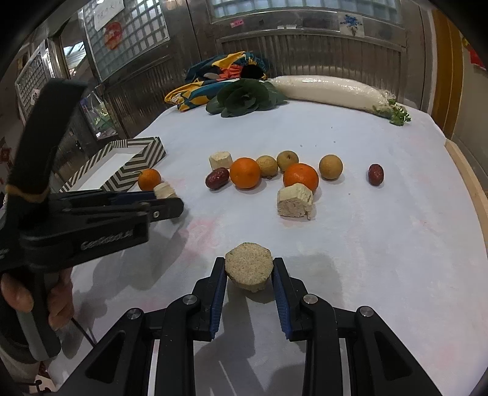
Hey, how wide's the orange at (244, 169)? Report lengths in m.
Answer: around 0.031 m
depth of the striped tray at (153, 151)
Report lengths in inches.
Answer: around 10.5 in
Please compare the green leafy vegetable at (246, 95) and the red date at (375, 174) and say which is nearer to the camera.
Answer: the red date
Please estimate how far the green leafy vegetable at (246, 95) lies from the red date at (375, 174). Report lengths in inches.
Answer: around 12.5 in
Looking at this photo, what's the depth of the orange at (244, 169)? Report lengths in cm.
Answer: around 17.8 cm
